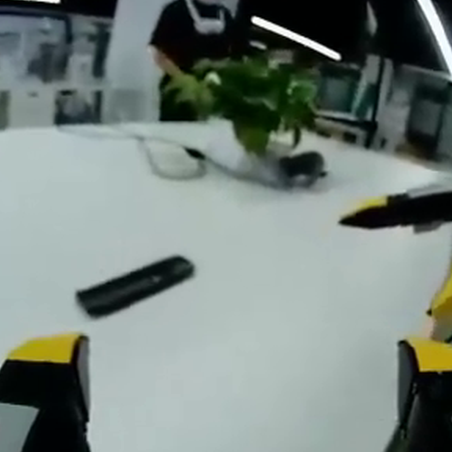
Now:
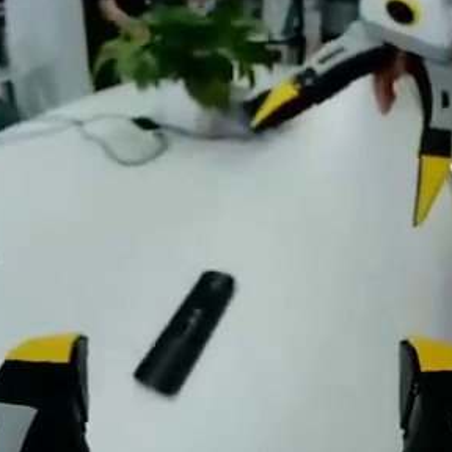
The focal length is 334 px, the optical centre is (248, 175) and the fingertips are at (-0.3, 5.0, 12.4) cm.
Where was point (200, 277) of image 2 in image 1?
[168, 258]
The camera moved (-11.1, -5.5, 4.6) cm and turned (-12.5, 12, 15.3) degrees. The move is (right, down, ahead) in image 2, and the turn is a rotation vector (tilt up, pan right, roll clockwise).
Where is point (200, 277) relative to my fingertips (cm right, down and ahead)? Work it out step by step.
Match in image 1: (168, 258)
Lens distortion: small
Without the rotation = (168, 258) rotated by (12.5, -12, -15.3) degrees = (111, 215)
Parallax in x = 111 - 200 = -89 px
Pixels from centre = 111 - 248 = -137 px
Depth = (focal length · move right - pixels from centre · move ahead) / parallax = (334 · (-11.1) - (-137) · 4.6) / (-89) = (-3707.4 - (-630.2)) / (-89) = -3077.2 / (-89) = 34.6 cm
Right of the camera ≈ -5.2 cm
Down from the camera ≈ 11.0 cm
From the fingertips = (right, down, depth) - fingertips = (-5.2, 11.0, 34.6) - (-0.3, 5.0, 12.4) = (-4.9, 6.0, 22.2) cm
Between the fingers? no
